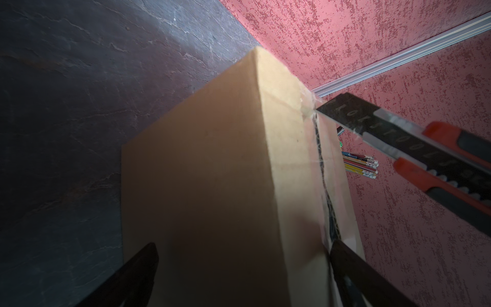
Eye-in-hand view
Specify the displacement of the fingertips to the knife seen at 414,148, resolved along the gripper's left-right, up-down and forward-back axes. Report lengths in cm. right 8.7, up 5.0, forward 1.6
